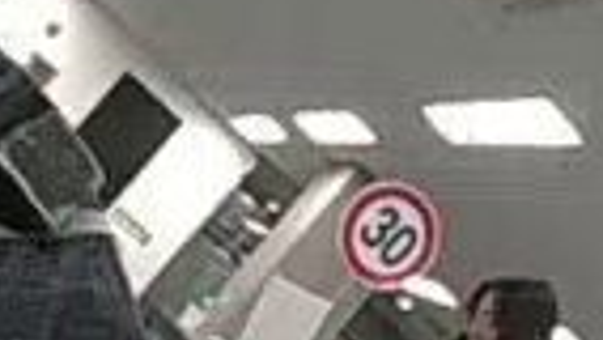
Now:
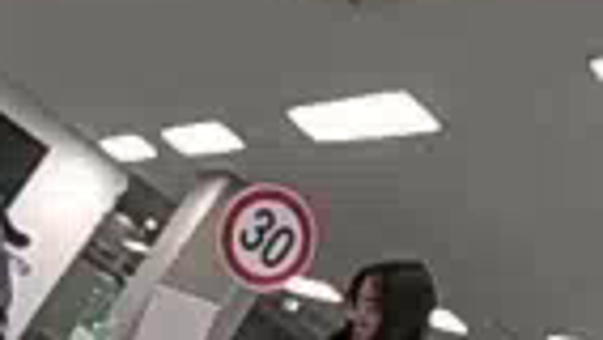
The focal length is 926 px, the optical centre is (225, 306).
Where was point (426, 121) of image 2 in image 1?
[568, 133]
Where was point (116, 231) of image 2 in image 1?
[238, 210]
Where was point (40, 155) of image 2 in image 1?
[171, 127]
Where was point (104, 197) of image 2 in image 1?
[230, 175]
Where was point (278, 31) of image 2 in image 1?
[424, 27]
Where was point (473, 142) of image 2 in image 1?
out of view
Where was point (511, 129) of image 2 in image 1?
out of view
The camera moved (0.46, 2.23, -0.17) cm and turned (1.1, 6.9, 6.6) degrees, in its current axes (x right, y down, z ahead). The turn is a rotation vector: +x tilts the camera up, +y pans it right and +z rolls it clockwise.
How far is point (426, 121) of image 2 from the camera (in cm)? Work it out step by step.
Same point in image 1: (568, 133)
Lens distortion: small
Without the rotation = (568, 133) rotated by (-1.1, -6.9, -6.6) degrees = (425, 126)
Shift in y = 126 − 121 = 5 px, too small to triangulate
Depth ≈ 403.2 cm
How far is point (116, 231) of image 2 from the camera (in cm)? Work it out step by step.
Same point in image 1: (238, 210)
Lens distortion: small
Without the rotation = (238, 210) rotated by (-1.1, -6.9, -6.6) degrees = (116, 233)
Shift in y = 233 − 231 = 2 px, too small to triangulate
Depth ≈ 690.6 cm
